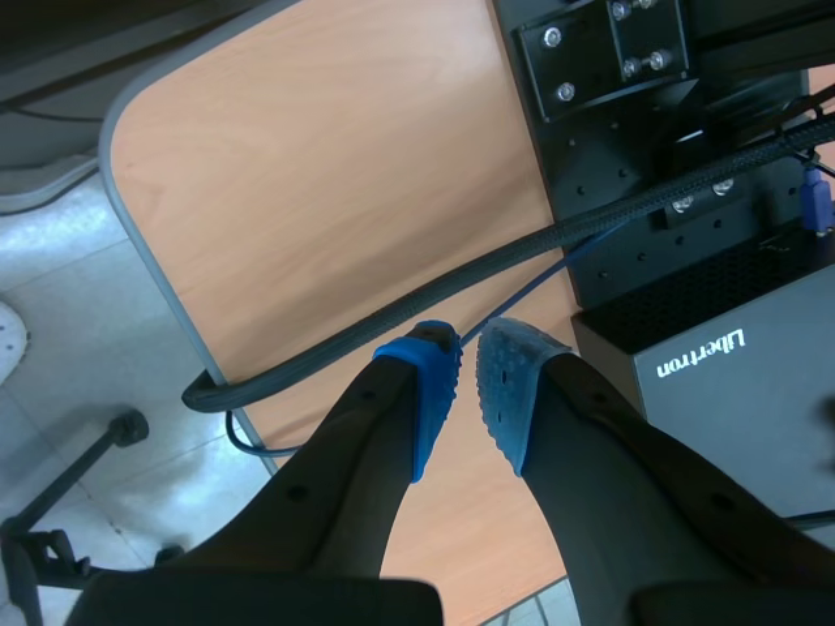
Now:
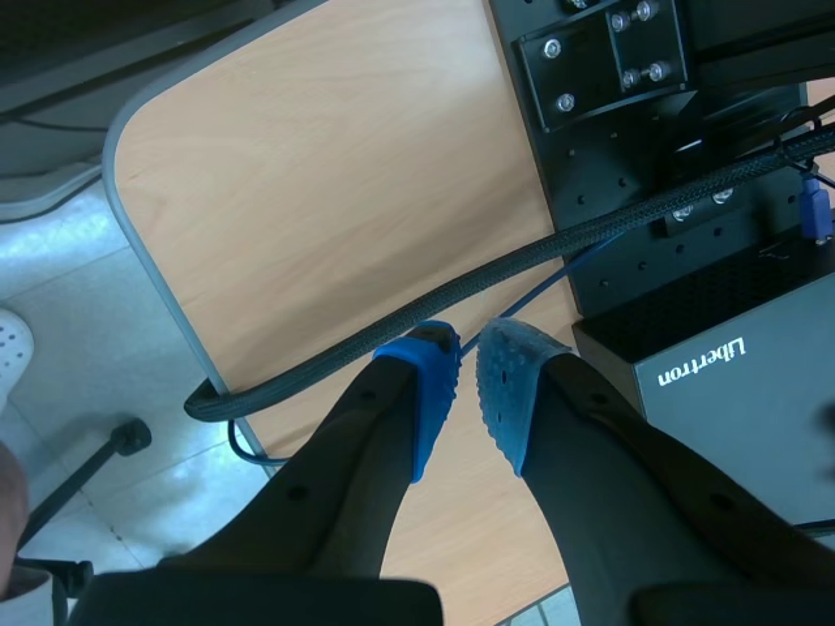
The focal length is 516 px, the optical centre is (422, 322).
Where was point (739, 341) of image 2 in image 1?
[738, 332]
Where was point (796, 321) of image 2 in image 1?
[796, 313]
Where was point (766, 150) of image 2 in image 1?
[767, 140]
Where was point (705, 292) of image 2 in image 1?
[704, 284]
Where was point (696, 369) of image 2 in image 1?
[695, 361]
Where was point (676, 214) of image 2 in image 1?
[676, 205]
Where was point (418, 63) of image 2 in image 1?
[417, 51]
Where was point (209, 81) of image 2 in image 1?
[206, 68]
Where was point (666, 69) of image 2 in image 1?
[667, 58]
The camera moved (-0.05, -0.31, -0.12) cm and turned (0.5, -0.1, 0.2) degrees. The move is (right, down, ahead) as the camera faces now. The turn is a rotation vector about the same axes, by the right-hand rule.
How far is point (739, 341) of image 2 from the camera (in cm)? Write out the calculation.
In image 1: (738, 332)
Lens distortion: small
Without the rotation = (738, 332) rotated by (-0.5, 0.1, -0.2) degrees = (739, 335)
Parallax in y = 335 - 341 = -6 px, too small to triangulate
Depth by eye ~ 31.4 cm
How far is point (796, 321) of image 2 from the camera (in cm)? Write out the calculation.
In image 1: (796, 313)
Lens distortion: small
Without the rotation = (796, 313) rotated by (-0.5, 0.1, -0.2) degrees = (797, 316)
Parallax in y = 316 - 321 = -5 px, too small to triangulate
Depth by eye ~ 31.9 cm
